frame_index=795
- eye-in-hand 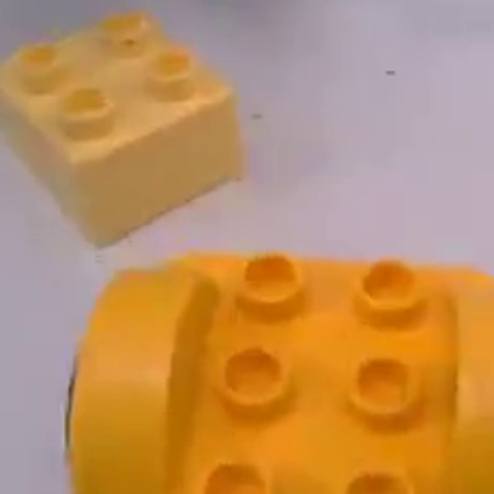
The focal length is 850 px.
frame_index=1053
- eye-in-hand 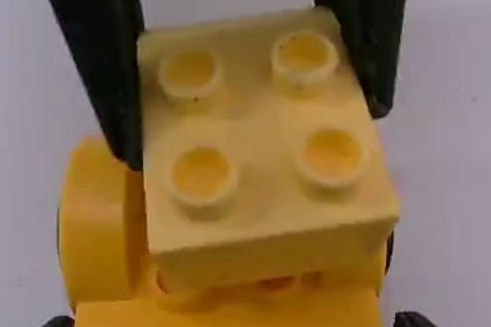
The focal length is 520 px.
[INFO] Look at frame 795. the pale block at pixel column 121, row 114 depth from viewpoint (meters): 0.143
